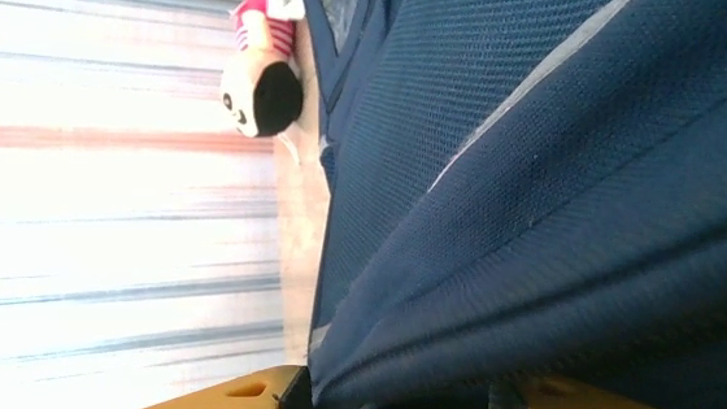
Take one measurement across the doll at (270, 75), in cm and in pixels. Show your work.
Actual size ≈ 8.2 cm
Opposite edges: (225, 70), (297, 78)
Apparent size = √((297 − 225)² + (78 − 70)²) = 72 px
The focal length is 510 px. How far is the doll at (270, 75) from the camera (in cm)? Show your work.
Depth = focal length × actual size / apparent size = 510 × 8.2 / 72 = 58.1 cm
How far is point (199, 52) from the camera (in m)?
0.808
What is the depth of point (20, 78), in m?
0.702
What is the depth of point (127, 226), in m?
0.736
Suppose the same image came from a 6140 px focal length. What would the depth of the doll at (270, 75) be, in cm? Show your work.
Depth = focal length × actual size / apparent size = 6140 × 8.2 / 72 = 699.3 cm
